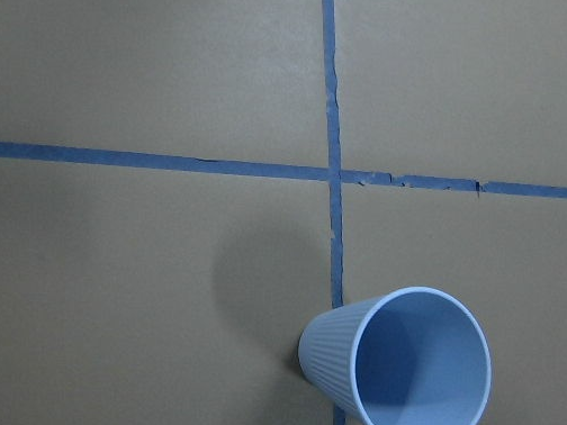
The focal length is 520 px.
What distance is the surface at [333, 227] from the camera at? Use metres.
0.385 metres

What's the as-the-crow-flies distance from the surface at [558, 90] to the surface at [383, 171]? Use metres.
0.199 metres

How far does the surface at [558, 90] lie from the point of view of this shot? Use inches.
18.8 inches

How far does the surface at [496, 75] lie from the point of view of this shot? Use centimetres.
45.8 centimetres

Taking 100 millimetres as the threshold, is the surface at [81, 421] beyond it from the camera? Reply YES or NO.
YES

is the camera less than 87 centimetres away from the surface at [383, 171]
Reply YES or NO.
YES

